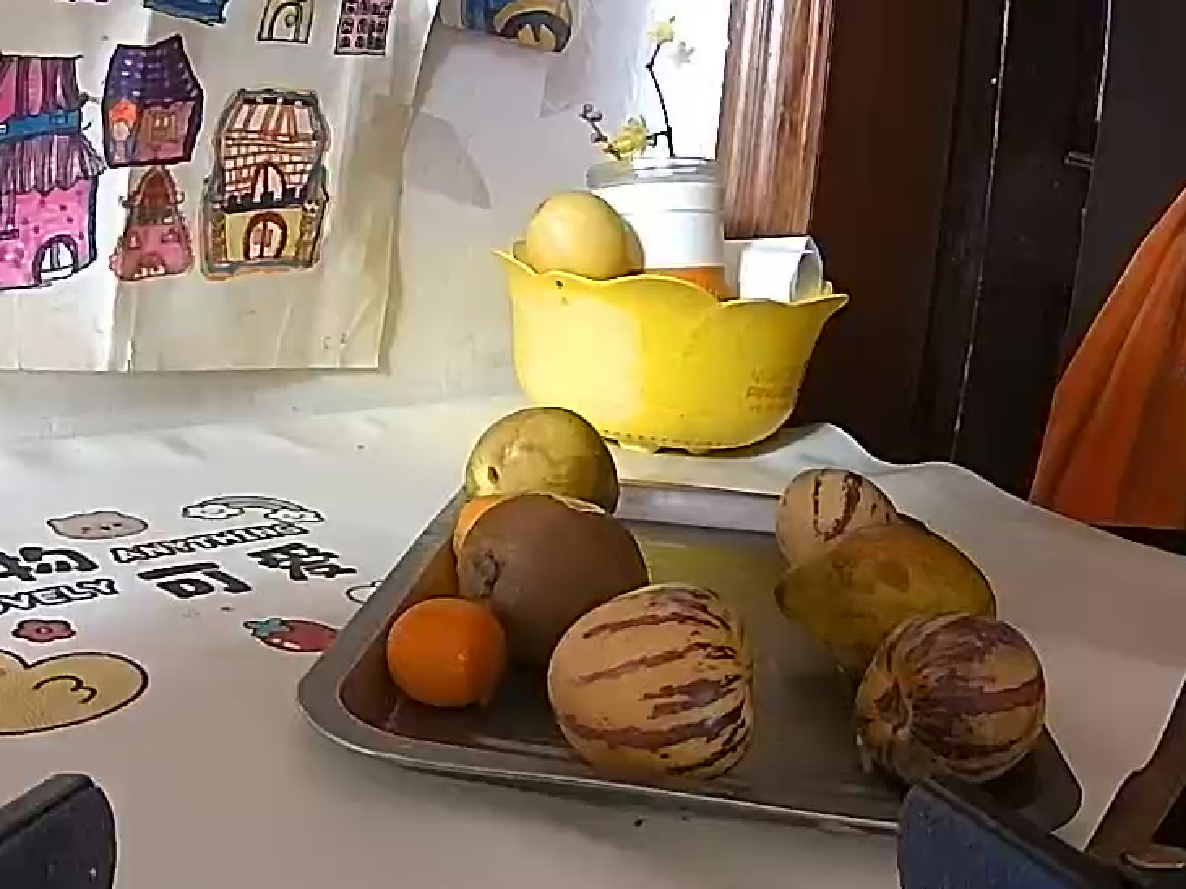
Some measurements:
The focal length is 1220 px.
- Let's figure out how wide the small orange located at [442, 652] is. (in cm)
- Looks like 3.4 centimetres.
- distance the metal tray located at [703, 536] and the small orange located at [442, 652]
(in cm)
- 22.7 centimetres
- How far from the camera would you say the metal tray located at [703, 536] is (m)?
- 0.533 metres, roughly.
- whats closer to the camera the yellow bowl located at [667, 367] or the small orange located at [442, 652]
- Closer: the small orange
